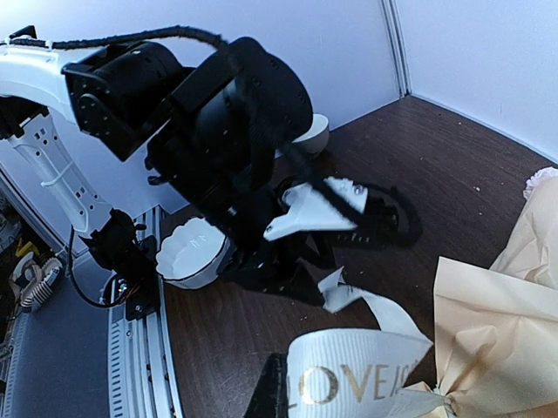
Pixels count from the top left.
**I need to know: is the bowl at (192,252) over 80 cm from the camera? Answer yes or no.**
no

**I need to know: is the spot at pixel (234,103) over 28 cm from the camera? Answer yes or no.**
no

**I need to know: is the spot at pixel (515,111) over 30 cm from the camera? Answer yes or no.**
yes

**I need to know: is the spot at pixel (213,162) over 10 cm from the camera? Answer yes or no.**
yes

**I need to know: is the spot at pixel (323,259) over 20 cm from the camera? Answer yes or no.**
yes

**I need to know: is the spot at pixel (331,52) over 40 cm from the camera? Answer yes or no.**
yes

